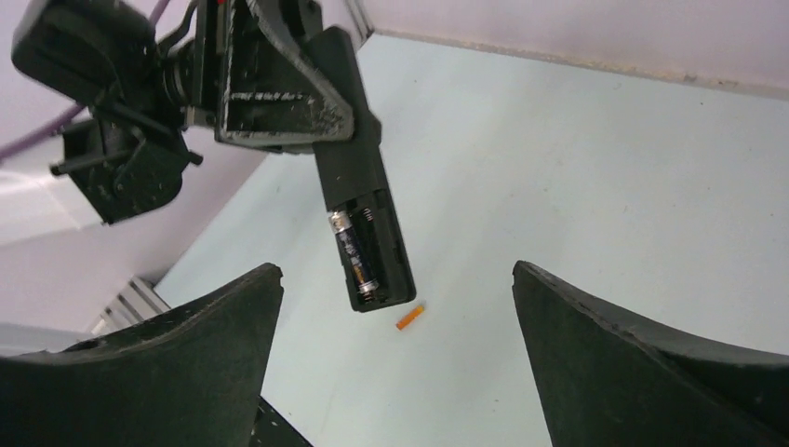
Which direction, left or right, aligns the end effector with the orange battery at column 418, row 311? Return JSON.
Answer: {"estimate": "right"}
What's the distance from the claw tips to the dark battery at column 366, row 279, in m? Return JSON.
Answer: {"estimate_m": 0.050}
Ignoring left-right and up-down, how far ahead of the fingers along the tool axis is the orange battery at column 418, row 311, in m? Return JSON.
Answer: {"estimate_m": 0.171}
